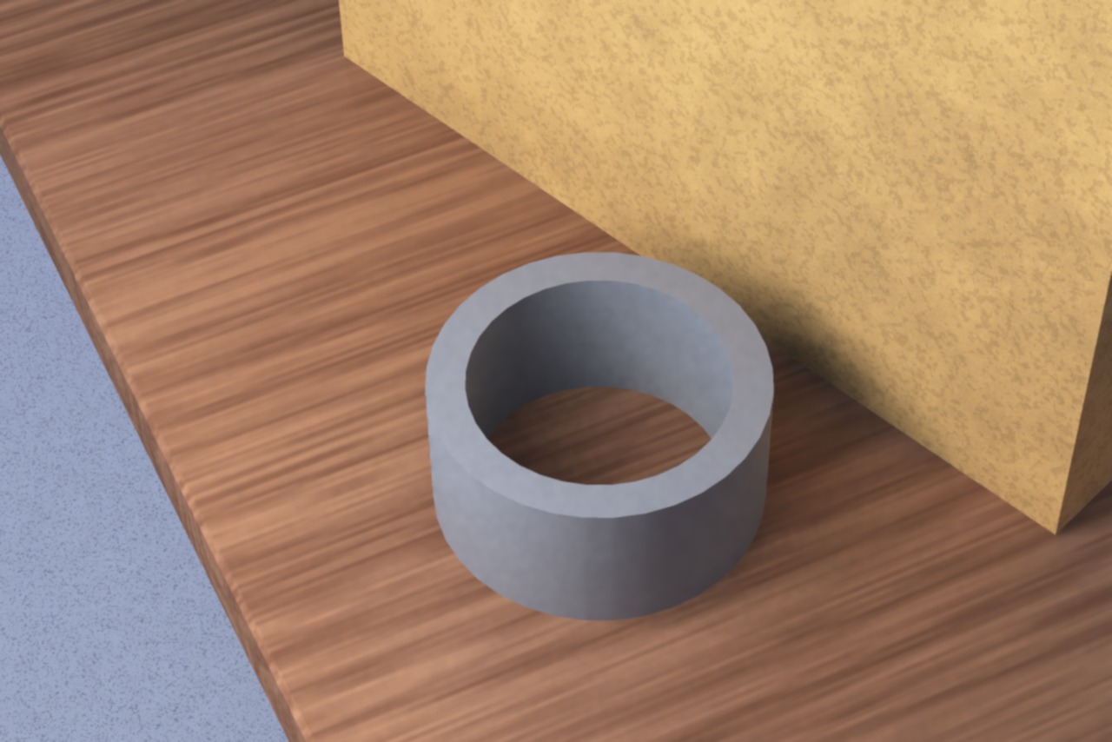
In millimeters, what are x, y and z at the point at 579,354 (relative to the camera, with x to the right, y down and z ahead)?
(7, -5, 811)

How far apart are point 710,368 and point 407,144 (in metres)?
0.159

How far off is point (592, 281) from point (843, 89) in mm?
99

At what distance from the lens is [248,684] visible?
1477mm

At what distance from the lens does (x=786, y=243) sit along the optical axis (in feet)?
2.612

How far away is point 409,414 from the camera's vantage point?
2.679 ft

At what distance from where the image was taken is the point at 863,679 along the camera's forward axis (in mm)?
752

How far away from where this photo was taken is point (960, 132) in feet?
2.327

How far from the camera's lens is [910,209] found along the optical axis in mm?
744

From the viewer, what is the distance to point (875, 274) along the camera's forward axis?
77.3 centimetres

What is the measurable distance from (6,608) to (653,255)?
761 millimetres

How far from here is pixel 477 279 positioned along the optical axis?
2.796ft

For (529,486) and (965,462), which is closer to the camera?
(529,486)

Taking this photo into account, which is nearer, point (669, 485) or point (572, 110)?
point (669, 485)

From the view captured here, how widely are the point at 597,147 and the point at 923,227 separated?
0.438ft

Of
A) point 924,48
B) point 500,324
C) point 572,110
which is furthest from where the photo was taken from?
point 572,110

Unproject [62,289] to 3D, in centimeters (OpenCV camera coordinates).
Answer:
(-30.6, -5.0, 166.9)

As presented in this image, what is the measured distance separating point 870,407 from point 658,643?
0.108 metres

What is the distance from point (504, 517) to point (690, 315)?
87 millimetres

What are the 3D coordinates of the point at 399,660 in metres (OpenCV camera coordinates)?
(-0.044, 0.082, 0.758)

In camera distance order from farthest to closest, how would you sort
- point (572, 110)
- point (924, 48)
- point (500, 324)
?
point (572, 110)
point (500, 324)
point (924, 48)

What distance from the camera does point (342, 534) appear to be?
2.583 feet

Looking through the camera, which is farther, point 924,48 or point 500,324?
point 500,324
